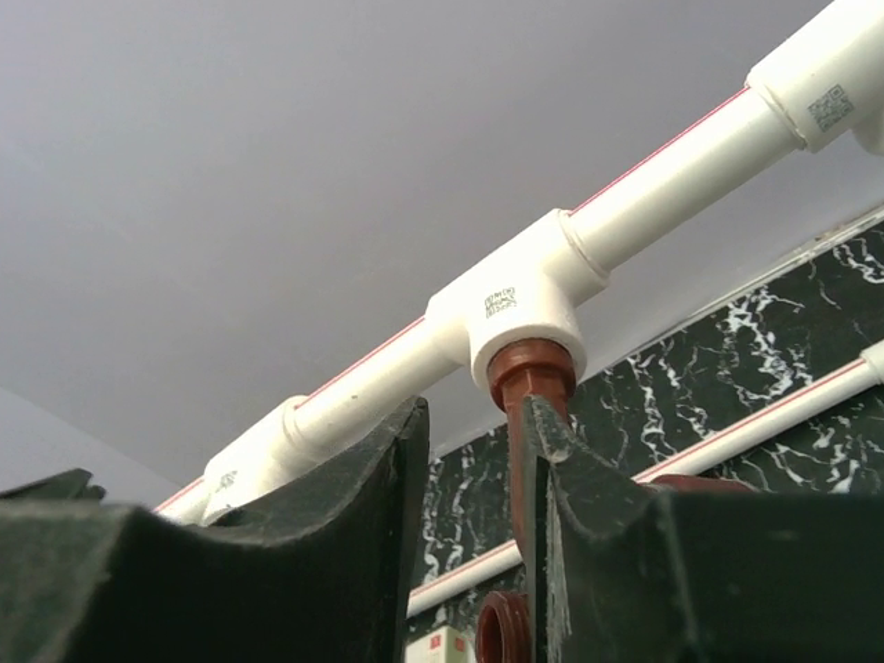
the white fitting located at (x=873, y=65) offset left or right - 112 millimetres to the right
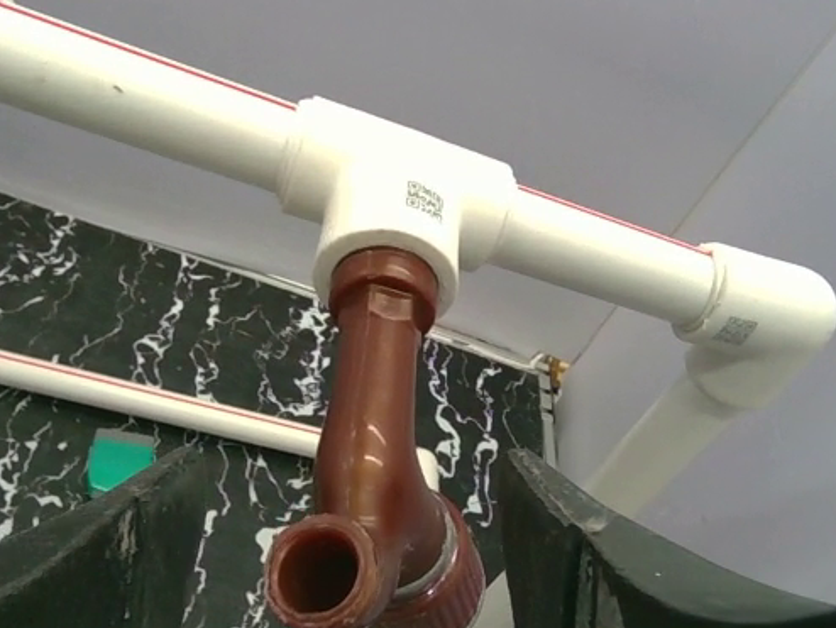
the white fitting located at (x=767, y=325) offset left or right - 127 millimetres to the right
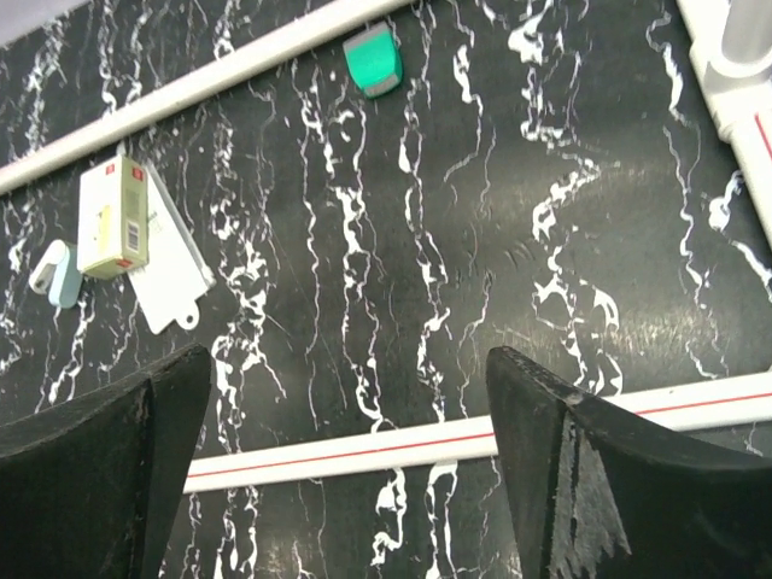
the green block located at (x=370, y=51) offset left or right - 10 millimetres to the right
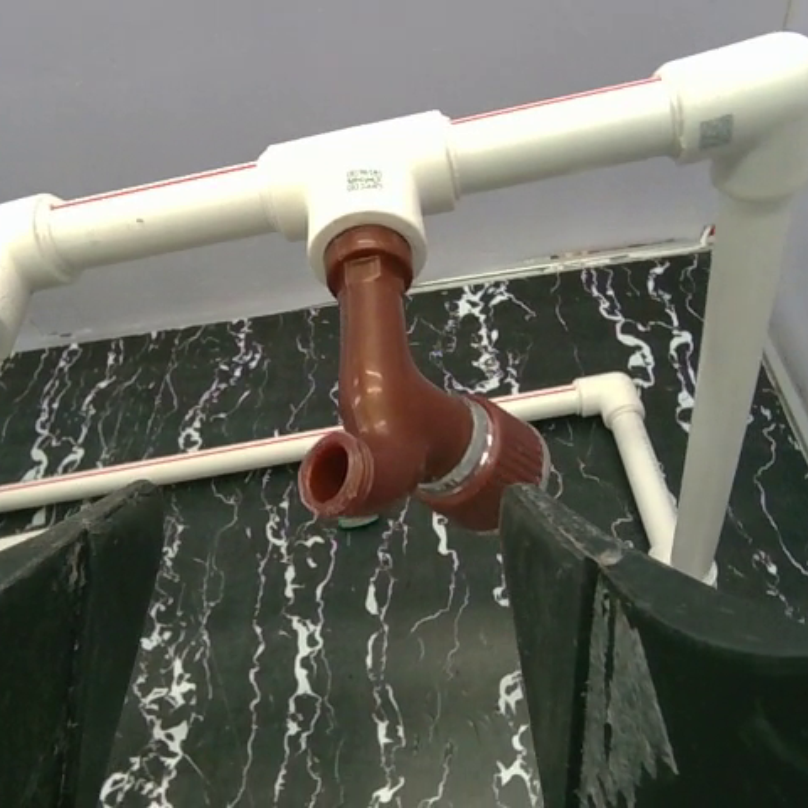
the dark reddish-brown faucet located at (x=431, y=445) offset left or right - 25 millimetres to the right
